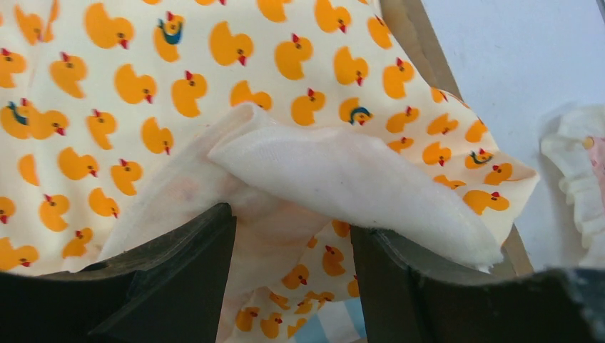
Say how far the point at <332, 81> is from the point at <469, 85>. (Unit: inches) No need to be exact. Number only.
11
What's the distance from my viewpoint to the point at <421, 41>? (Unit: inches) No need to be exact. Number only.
7
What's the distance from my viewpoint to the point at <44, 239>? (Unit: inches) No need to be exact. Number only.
5
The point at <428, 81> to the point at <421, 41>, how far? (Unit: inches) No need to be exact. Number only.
1
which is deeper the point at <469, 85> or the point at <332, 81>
point at <469, 85>
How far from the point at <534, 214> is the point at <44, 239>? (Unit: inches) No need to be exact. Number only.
17
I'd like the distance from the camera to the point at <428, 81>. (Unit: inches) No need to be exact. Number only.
7
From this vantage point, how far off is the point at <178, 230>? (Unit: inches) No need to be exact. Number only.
4
